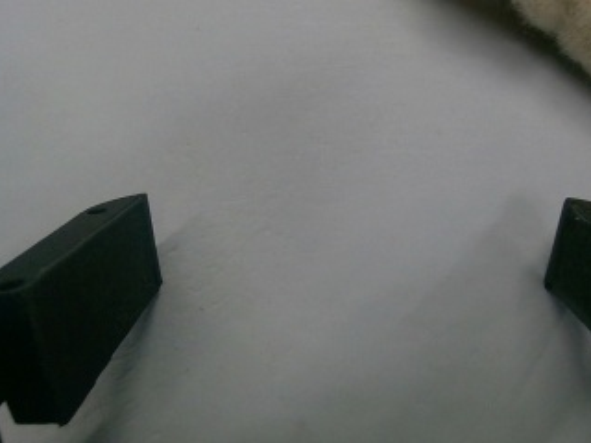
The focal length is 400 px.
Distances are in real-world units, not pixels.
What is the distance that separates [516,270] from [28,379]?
100mm

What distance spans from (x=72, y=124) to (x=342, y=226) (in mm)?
82

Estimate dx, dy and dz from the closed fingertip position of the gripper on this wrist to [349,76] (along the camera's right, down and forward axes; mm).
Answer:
(-2, -46, 11)

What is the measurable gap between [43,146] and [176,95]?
3.9 centimetres

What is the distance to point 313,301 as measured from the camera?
95 mm

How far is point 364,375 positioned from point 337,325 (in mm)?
12

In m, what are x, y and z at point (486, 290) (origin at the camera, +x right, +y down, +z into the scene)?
(0.046, 0.017, 0.094)

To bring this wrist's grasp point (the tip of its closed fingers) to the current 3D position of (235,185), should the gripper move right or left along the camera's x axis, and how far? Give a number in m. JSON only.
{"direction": "left", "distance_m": 0.034}

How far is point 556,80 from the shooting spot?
11.9 cm

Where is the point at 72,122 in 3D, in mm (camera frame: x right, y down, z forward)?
(-63, -28, 119)

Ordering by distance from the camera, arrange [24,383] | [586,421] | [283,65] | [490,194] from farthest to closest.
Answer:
[283,65] → [490,194] → [586,421] → [24,383]

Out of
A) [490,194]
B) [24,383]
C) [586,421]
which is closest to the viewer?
[24,383]

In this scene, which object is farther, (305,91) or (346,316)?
(305,91)

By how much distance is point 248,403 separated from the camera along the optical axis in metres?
0.087

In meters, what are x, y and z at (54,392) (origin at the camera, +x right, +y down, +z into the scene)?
(-0.035, 0.025, 0.061)

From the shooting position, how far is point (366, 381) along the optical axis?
0.286 feet

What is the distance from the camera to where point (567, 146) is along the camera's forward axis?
0.109 m

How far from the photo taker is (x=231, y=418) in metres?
0.086

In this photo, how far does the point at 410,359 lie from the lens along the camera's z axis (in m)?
0.089

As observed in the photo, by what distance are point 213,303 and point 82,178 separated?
2.01 inches

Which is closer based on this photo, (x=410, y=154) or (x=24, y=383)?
(x=24, y=383)

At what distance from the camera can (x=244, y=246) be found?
0.333 feet

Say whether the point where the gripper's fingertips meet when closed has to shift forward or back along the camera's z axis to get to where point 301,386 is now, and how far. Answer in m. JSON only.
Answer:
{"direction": "back", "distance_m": 0.023}

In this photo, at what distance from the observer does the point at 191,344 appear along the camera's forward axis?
0.093 meters

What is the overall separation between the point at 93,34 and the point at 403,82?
0.326 feet

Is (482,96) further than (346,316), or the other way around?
(482,96)

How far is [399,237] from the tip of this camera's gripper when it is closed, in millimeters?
13
